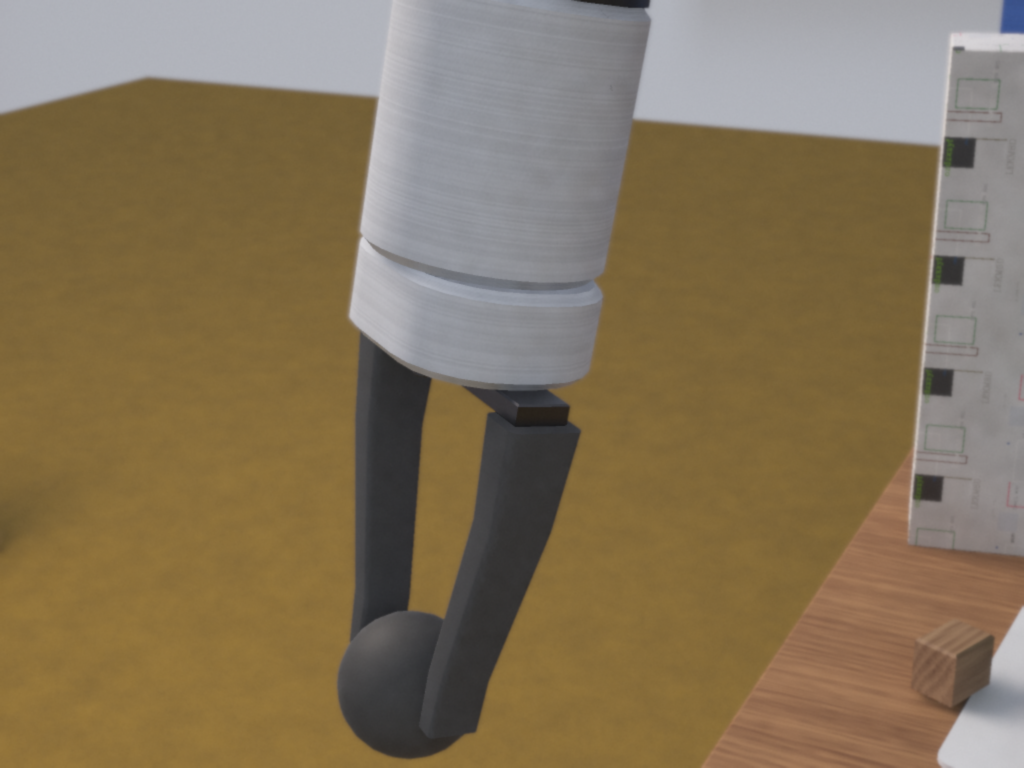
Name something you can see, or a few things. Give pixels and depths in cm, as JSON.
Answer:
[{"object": "ball", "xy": [391, 684], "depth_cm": 44.1}]

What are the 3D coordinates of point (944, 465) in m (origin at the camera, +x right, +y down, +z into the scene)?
(0.246, 0.046, 0.896)

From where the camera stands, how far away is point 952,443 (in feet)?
2.921

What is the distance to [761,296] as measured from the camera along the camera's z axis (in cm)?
368.7

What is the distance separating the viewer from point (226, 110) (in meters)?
5.868

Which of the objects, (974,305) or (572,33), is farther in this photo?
(974,305)

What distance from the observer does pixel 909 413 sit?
299.8 centimetres

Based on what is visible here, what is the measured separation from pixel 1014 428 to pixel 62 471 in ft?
7.193

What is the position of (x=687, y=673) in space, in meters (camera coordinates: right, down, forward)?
(0.238, 0.392, 2.133)

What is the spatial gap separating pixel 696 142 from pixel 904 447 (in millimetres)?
2591

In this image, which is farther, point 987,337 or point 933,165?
point 933,165

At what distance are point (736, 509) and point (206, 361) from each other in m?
1.258

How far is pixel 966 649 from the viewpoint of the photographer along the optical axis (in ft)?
2.452

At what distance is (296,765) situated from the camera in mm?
1942

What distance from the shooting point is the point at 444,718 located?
1.421 feet

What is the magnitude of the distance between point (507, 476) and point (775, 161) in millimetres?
4730

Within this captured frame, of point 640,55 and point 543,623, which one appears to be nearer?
point 640,55

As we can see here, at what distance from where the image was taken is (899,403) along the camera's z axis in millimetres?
3047
